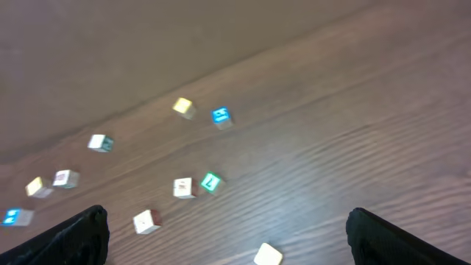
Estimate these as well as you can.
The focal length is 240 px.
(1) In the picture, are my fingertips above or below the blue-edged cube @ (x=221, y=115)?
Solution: below
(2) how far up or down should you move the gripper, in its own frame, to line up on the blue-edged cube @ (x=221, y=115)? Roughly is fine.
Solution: down 9 centimeters
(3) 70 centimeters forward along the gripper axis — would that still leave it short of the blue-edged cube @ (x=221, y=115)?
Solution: no
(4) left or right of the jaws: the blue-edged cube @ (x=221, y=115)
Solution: left
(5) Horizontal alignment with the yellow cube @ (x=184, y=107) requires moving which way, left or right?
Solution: left
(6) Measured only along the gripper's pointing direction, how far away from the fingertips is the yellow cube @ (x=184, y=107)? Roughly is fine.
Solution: approx. 39 centimeters
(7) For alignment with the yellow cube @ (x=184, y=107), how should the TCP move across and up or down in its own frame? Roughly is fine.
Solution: left 10 centimeters and down 9 centimeters
